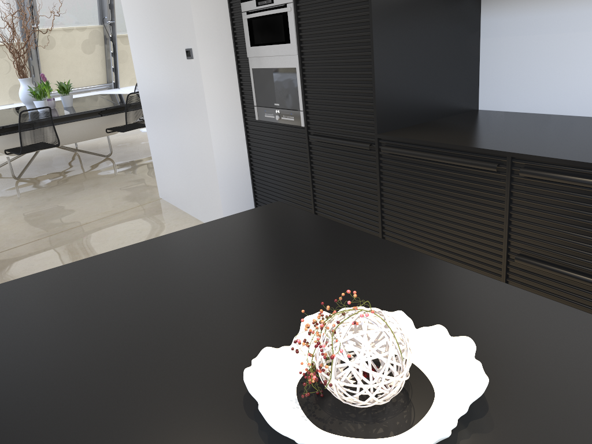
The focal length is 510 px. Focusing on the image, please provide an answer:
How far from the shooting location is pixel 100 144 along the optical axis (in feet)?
28.0

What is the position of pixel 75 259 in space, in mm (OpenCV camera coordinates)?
(-1603, 275, 3726)

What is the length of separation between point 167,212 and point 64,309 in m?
3.54

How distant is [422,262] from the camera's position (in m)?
1.17

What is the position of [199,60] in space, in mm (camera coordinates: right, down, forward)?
(-650, -1088, 3464)

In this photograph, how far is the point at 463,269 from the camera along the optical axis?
112 cm

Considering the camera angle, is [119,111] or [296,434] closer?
[296,434]

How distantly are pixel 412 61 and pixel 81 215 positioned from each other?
11.3 feet

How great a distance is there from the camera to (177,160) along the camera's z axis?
4.36 metres

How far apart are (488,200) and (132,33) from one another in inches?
140

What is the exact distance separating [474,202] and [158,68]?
2.94 meters

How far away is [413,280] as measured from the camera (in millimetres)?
1090

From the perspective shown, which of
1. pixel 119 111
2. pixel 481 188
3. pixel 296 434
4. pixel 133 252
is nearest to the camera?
pixel 296 434

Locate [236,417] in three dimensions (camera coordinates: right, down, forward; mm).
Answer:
(-87, 284, 745)

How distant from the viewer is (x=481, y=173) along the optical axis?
7.15ft

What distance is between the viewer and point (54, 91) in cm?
953

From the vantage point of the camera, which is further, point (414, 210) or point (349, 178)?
point (349, 178)

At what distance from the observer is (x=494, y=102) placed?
294 cm

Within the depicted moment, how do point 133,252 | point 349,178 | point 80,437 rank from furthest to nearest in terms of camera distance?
point 349,178 → point 133,252 → point 80,437

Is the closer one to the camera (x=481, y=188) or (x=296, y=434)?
(x=296, y=434)

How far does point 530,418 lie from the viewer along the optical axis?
0.69 m

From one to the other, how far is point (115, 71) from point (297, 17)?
8243 mm

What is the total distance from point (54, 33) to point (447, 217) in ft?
29.7
